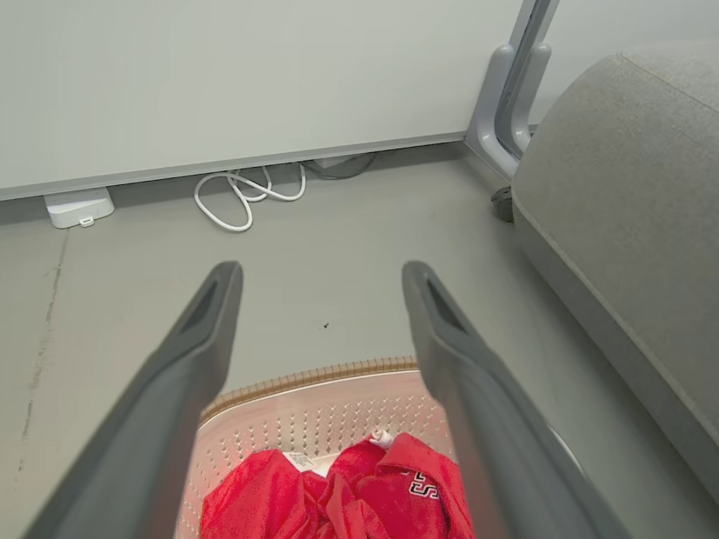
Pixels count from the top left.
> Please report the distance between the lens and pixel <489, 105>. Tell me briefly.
Along the camera's viewing axis, pixel <489, 105> is 0.768 metres out.
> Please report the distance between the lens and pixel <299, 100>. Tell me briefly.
Along the camera's viewing axis, pixel <299, 100> is 0.631 metres out.
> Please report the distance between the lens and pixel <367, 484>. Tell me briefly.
Along the camera's viewing axis, pixel <367, 484> is 0.356 metres out.
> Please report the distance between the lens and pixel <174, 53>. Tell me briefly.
Along the camera's viewing axis, pixel <174, 53> is 0.518 metres out.
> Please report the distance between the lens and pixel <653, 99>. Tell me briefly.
Along the camera's viewing axis, pixel <653, 99> is 0.415 metres out.
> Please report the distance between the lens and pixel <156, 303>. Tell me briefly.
Along the camera's viewing axis, pixel <156, 303> is 0.563 metres out.
